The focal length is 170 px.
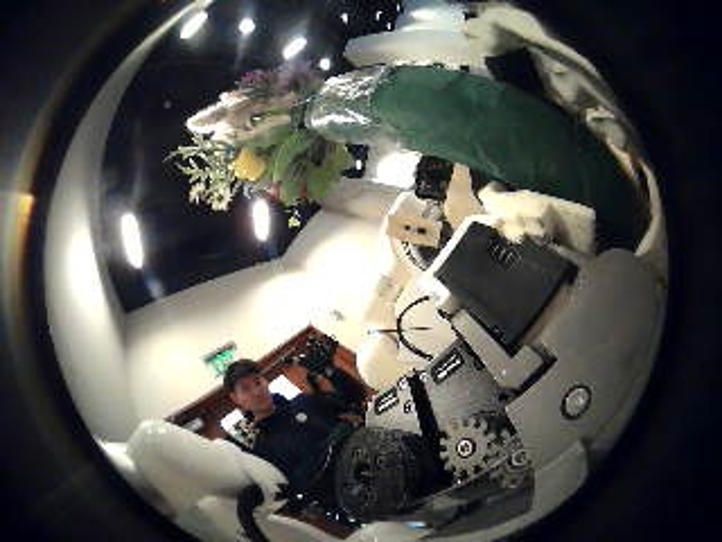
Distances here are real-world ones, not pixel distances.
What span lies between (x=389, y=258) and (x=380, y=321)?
0.537 ft

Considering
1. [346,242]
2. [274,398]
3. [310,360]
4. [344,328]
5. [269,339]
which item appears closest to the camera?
[310,360]

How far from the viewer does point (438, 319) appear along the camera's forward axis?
1.92 m

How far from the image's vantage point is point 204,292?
6.324ft

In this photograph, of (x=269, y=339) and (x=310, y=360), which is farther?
(x=269, y=339)

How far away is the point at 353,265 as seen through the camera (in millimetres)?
2498

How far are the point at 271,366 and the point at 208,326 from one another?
3.143ft

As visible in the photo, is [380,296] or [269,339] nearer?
[380,296]

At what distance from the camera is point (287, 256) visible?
2884 mm

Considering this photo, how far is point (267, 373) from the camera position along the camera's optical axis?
1273mm

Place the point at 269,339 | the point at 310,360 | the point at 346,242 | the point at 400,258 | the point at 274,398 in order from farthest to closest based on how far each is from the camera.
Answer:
the point at 346,242 → the point at 269,339 → the point at 274,398 → the point at 310,360 → the point at 400,258

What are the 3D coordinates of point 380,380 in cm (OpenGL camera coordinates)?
(5.6, -26.5, -35.2)

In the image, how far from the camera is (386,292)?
40.8 cm

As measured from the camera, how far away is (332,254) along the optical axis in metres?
2.68

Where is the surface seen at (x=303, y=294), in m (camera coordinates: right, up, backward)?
(-0.723, -0.380, -2.271)

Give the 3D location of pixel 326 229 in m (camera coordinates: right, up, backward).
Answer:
(-0.543, 0.677, -3.006)

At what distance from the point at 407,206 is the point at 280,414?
930 mm

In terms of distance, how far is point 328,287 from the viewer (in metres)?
2.38

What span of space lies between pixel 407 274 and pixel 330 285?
208.5cm

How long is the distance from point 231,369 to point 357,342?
1.48m

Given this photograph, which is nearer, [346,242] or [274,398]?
[274,398]

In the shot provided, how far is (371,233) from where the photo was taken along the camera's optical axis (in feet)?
8.98

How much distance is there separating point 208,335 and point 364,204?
2823 millimetres
